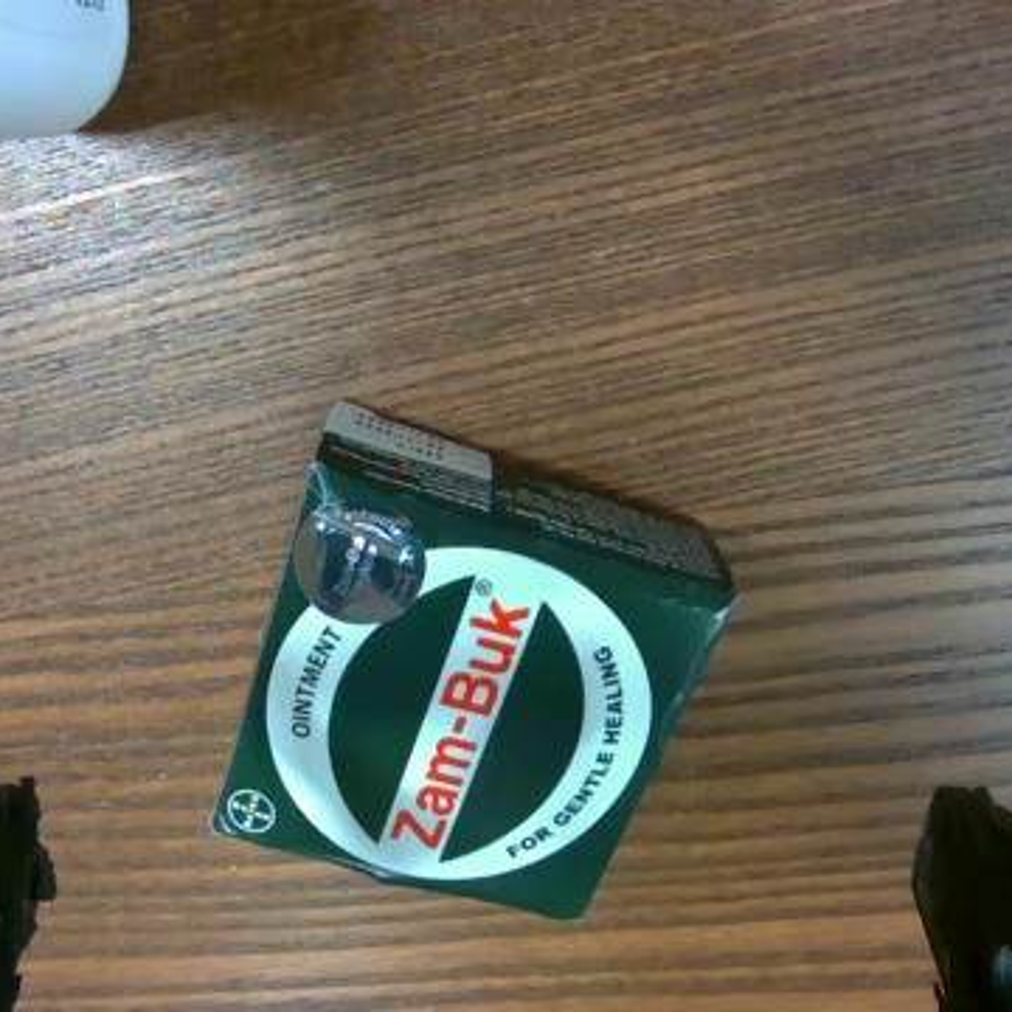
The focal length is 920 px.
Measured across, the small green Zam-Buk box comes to 5.8 cm.
